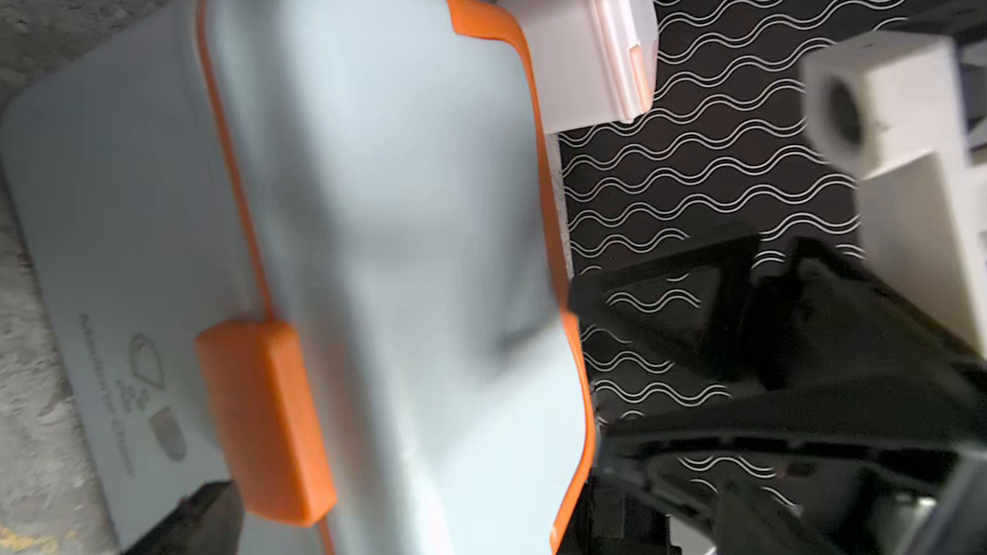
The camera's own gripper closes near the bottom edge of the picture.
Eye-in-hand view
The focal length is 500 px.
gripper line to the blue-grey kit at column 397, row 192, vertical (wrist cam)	34 millimetres up
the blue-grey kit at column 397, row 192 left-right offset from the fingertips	23 millimetres left
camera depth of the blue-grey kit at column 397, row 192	139 millimetres
